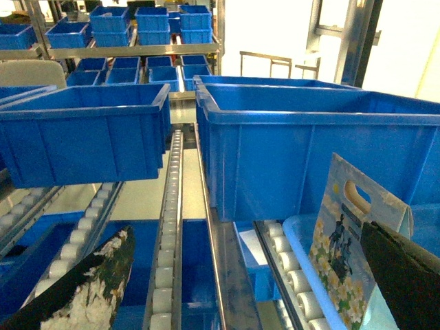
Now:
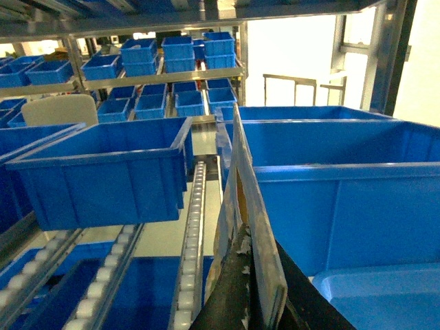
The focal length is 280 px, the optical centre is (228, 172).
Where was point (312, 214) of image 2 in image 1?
[287, 158]
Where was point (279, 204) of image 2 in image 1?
[258, 146]
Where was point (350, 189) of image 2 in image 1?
[322, 134]
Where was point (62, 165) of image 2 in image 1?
[38, 118]
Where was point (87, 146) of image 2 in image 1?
[60, 108]
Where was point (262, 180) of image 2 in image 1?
[244, 121]
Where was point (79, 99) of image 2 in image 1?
[45, 65]
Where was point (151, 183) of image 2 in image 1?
[131, 140]
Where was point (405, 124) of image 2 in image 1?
[372, 94]
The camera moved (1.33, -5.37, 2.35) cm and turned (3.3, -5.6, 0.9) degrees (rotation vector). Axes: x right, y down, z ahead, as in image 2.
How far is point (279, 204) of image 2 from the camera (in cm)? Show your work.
Match in image 1: (258, 146)
Lens distortion: small
With the camera's turn undone = (258, 146) rotated by (-3.3, 5.6, -0.9) degrees = (286, 161)
Shift in y = 161 - 204 = -43 px
Pixels from centre = 161 - 172 = -11 px
Depth = (focal length × move down - pixels from centre × move ahead) / shift = (280 × (-5.37) - (-11) × 2.35) / (-43) = (-1503.6 - (-25.85)) / (-43) = -1477.75 / (-43) = 34.4 cm
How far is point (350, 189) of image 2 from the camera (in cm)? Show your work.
Match in image 1: (322, 134)
Lens distortion: small
With the camera's turn undone = (322, 134) rotated by (-3.3, 5.6, -0.9) degrees = (352, 147)
Shift in y = 147 - 189 = -42 px
Pixels from centre = 147 - 172 = -25 px
Depth = (focal length × move down - pixels from centre × move ahead) / shift = (280 × (-5.37) - (-25) × 2.35) / (-42) = (-1503.6 - (-58.75)) / (-42) = -1444.85 / (-42) = 34.4 cm
